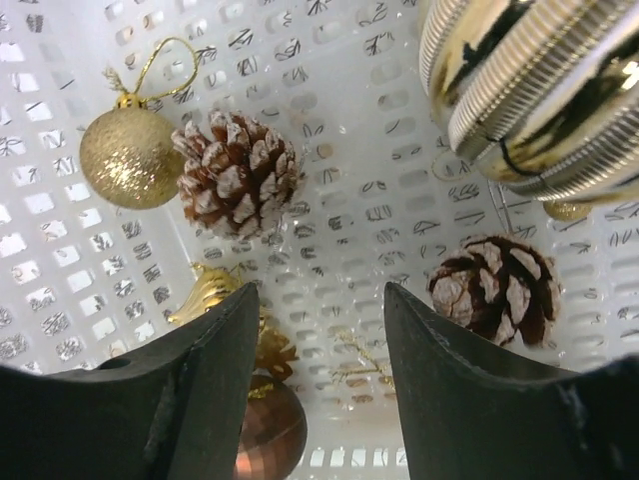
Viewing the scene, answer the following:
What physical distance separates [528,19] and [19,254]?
15.9 centimetres

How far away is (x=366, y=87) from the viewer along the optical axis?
0.465 feet

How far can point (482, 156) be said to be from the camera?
89 millimetres

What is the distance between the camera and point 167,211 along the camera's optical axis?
18.2 cm

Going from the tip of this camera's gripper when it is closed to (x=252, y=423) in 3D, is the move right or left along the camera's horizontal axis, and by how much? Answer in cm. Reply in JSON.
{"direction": "left", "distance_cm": 2.7}

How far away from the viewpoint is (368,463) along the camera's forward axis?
0.20 meters

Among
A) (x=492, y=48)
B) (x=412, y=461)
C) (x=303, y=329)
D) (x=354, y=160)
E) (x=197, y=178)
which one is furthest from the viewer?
(x=303, y=329)

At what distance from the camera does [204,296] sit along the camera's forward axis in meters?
0.15

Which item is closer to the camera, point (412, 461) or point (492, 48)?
point (492, 48)

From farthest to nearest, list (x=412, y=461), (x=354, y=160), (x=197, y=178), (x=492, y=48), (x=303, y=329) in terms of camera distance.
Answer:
(x=303, y=329)
(x=354, y=160)
(x=197, y=178)
(x=412, y=461)
(x=492, y=48)

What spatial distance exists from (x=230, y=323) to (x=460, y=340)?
0.06m

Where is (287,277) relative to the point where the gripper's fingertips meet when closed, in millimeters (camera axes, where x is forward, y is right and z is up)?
(29, -15, 4)

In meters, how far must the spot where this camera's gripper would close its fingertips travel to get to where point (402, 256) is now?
0.04

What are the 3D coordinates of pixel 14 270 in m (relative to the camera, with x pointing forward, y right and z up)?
(0.130, -0.104, -0.009)

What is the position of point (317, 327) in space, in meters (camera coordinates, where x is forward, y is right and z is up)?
(0.183, -0.003, -0.039)

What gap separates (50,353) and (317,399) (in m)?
0.12

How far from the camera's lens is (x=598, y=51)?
6.2cm

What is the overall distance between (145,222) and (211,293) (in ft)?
0.16

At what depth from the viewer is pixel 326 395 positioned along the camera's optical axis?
0.641 ft

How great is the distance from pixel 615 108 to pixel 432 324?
0.06 meters

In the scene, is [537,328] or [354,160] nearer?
[537,328]

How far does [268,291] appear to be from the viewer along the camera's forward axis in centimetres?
18.3

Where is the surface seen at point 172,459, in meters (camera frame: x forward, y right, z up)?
(0.068, -0.027, -0.038)

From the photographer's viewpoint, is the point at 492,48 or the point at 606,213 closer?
the point at 492,48

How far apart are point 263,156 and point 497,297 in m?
0.09

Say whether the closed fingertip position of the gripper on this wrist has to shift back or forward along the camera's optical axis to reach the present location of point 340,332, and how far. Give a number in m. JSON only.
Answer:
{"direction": "forward", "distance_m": 0.031}

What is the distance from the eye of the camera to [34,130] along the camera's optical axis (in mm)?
141
